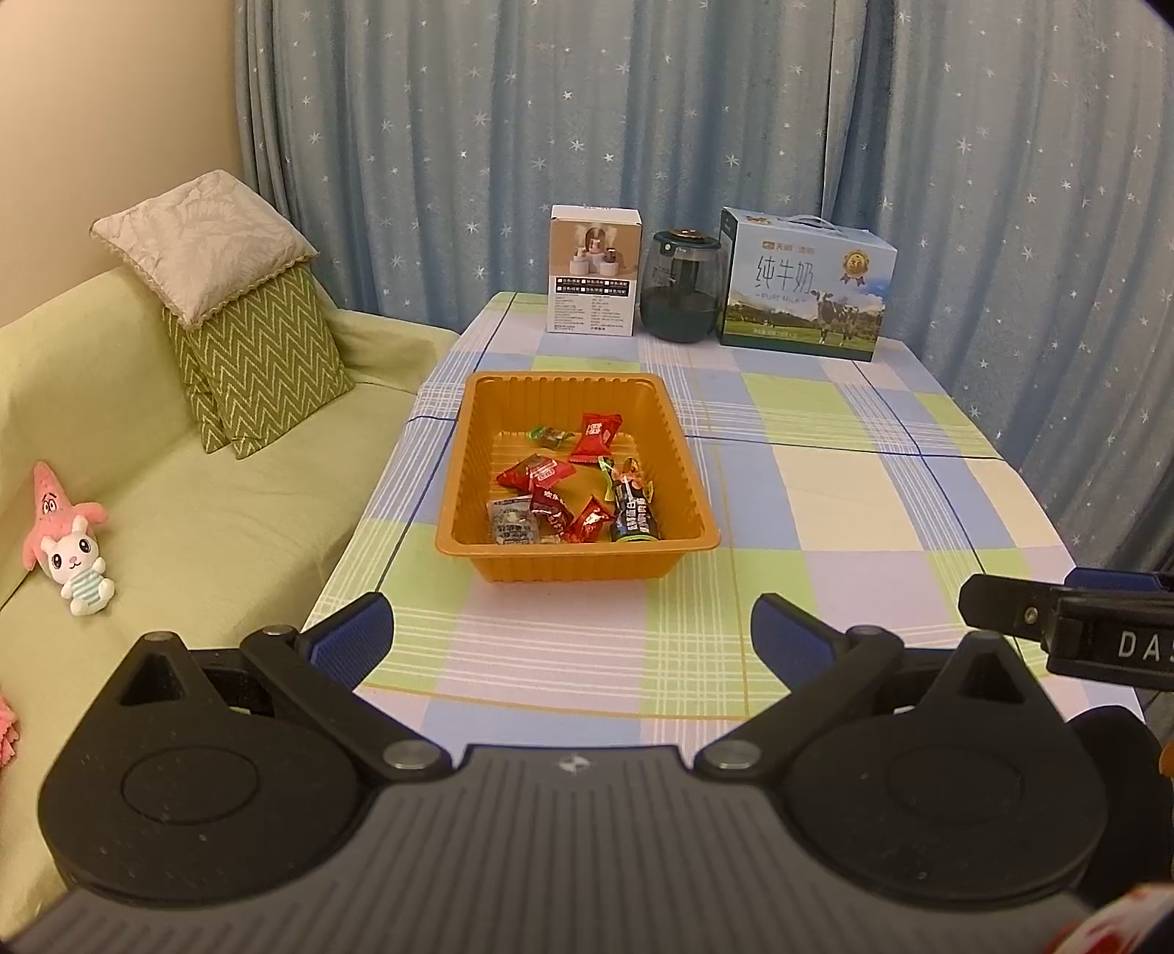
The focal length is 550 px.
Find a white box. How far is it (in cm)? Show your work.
Location: (593, 269)
Endpoints: (548, 267), (637, 272)
Apparent size = √((637 - 548)² + (272 - 267)²) = 89 px
Physical size ≈ 13.3 cm
Depth = focal length × physical size / apparent size = 550 × 13.3 / 89 = 82.2 cm
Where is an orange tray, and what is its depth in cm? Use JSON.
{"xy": [503, 405], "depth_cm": 60.4}
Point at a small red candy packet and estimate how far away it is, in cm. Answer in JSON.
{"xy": [601, 428], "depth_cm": 58.5}
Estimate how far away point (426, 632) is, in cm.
40.2
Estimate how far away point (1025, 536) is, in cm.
49.1
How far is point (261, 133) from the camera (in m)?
1.167
